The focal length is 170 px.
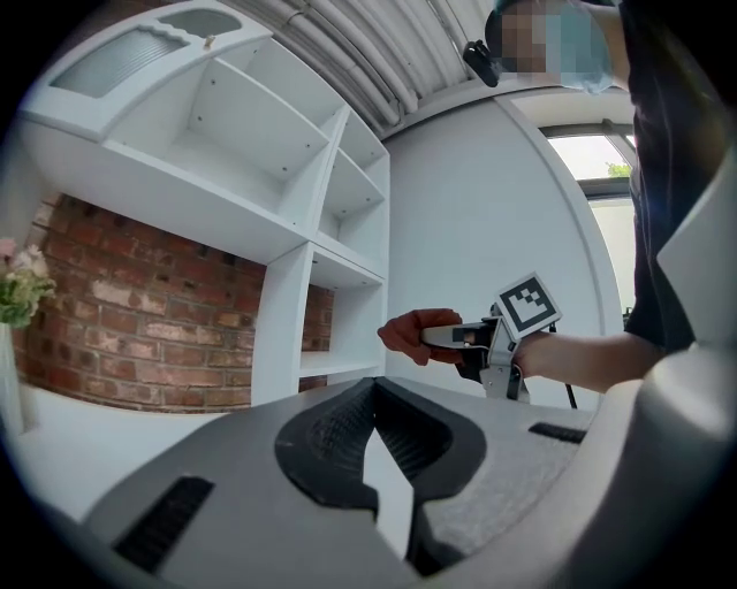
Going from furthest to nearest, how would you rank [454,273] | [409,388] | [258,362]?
1. [454,273]
2. [258,362]
3. [409,388]

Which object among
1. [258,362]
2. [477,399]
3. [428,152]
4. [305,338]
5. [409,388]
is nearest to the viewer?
[477,399]

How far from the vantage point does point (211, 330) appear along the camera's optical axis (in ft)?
1.260

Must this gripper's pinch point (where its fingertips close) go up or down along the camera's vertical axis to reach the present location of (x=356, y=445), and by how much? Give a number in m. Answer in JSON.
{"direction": "down", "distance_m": 0.033}

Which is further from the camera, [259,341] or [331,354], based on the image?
[331,354]

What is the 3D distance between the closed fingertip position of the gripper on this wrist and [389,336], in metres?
0.188

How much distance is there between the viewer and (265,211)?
259 millimetres

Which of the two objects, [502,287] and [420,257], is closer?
[502,287]

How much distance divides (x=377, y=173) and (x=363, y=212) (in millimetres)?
225

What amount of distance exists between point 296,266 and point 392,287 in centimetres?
64.9

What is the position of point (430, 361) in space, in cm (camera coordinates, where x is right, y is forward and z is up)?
(26.0, 71.9, -30.7)

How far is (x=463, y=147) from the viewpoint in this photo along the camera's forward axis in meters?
0.842

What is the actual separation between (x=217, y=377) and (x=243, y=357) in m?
0.101

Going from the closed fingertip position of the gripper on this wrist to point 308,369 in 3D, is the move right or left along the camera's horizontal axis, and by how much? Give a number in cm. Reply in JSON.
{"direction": "left", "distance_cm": 12.7}

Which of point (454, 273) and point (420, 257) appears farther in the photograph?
point (420, 257)

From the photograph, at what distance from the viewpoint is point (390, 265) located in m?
0.972

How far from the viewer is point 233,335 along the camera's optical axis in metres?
0.433

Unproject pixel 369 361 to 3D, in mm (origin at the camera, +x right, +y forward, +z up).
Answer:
(-6, 475, -198)

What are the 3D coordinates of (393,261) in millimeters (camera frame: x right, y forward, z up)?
(124, 966, 174)

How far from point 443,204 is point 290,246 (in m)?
0.846

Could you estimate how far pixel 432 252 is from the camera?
2.739 ft

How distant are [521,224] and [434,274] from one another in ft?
1.512

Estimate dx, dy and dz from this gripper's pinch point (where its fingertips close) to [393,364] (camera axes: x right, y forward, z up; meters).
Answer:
(0.100, 0.708, -0.300)

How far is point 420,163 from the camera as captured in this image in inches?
40.06

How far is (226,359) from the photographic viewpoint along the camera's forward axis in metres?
0.405

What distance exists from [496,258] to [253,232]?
0.846m

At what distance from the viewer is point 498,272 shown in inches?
24.90
